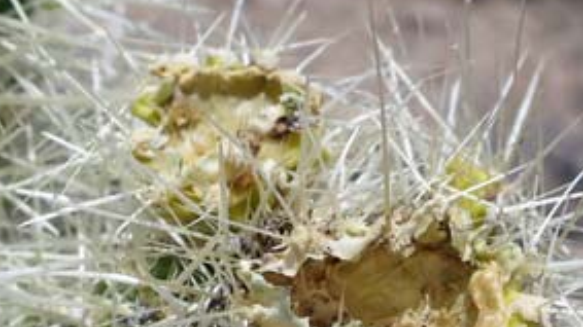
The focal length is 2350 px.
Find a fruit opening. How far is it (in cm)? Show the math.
Location: (380, 286)
Edge pixels: (291, 295), (468, 278)
Apparent size = √((468 − 291)² + (295 − 278)²) = 178 px
Physical size ≈ 1.5 cm
Distance = focal length × physical size ÷ apparent size = 2350 × 1.5 ÷ 178 = 19.8 cm
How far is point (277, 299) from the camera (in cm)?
19.2
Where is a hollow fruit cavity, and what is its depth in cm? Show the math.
Location: (396, 307)
Edge pixels: (248, 286), (540, 325)
Apparent size = √((540 − 248)² + (325 − 286)²) = 295 px
Physical size ≈ 2.4 cm
Distance = focal length × physical size ÷ apparent size = 2350 × 2.4 ÷ 295 = 19.1 cm
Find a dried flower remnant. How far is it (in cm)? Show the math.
Location: (223, 132)
Edge pixels: (132, 151), (318, 114)
Apparent size = √((318 − 132)² + (151 − 114)²) = 190 px
Physical size ≈ 1.7 cm
Distance = focal length × physical size ÷ apparent size = 2350 × 1.7 ÷ 190 = 21.0 cm
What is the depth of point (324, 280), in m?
0.195
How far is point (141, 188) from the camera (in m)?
0.211
